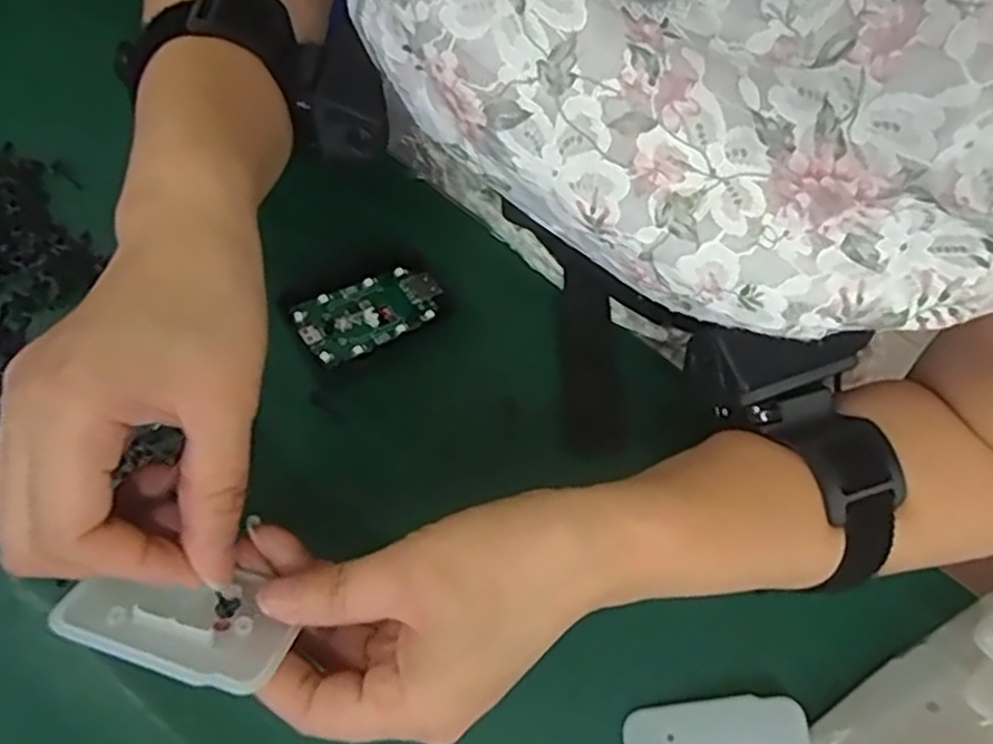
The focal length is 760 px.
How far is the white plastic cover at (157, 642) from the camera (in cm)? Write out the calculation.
Edges: (63, 597), (292, 645)
Physical size ≈ 7.4 cm
Apparent size = √((292 − 63)² + (645 − 597)²) = 234 px
Distance = focal length × physical size ÷ apparent size = 760 × 7.4 ÷ 234 = 24.0 cm
